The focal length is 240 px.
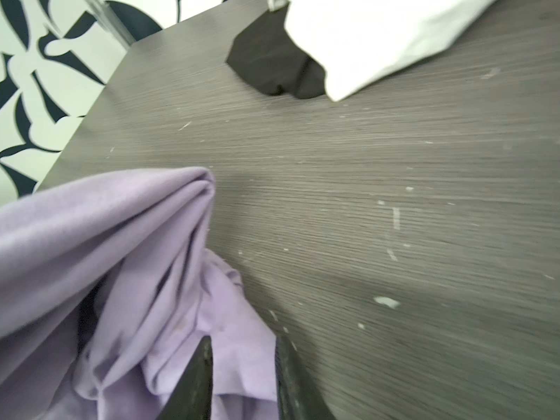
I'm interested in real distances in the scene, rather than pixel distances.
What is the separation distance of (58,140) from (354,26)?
27.40 inches

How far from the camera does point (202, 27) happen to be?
0.491m

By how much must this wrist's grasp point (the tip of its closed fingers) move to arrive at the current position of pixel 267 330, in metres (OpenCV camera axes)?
(0.004, 0.022, 0.057)

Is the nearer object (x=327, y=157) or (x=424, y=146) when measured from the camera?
(x=424, y=146)

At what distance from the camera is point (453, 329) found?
0.143 meters

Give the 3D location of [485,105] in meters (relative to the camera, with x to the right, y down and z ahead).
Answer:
(0.145, -0.071, 0.188)

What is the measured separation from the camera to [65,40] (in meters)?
0.531

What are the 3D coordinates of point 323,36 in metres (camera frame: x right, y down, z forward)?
(0.041, -0.159, 0.236)

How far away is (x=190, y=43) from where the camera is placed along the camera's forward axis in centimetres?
48.6

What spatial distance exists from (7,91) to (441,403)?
815mm

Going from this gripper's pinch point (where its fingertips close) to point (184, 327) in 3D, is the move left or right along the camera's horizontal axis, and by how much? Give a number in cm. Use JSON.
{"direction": "left", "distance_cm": 5.3}

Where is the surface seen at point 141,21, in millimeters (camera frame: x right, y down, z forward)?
(-391, -498, 616)

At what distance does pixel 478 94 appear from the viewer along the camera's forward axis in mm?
193

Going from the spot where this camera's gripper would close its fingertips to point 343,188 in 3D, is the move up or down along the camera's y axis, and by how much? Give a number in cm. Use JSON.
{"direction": "up", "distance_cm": 6.7}

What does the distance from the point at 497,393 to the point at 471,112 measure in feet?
0.540

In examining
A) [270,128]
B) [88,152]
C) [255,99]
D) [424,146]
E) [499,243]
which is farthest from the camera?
[88,152]

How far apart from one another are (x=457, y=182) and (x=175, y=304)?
0.678 ft

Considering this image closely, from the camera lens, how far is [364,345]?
15.4 centimetres

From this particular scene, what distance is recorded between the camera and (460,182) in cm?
17.3

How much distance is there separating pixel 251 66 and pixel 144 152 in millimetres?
217

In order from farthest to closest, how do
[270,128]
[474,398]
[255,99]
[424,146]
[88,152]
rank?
[88,152] > [255,99] > [270,128] > [424,146] > [474,398]

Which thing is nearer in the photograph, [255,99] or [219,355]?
[219,355]

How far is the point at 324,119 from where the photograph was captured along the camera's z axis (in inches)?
9.50

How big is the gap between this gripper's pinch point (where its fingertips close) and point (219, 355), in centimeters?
6.2

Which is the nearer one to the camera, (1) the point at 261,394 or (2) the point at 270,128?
(1) the point at 261,394

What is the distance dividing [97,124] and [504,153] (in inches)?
27.61

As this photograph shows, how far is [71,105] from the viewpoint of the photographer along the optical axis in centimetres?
54.9
